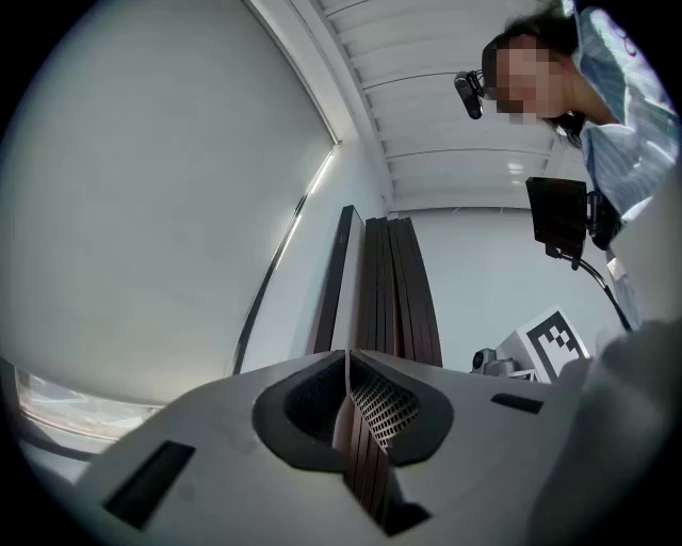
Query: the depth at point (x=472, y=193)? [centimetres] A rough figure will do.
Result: It's about 149 cm away.
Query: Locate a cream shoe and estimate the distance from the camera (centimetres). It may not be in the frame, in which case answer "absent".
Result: absent
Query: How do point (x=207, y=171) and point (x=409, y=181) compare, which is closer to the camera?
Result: Looks like point (x=207, y=171).
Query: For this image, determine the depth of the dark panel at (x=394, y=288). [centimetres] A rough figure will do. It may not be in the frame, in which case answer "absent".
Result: The dark panel at (x=394, y=288) sits about 66 cm away.
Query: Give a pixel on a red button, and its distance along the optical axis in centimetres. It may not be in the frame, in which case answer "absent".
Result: absent
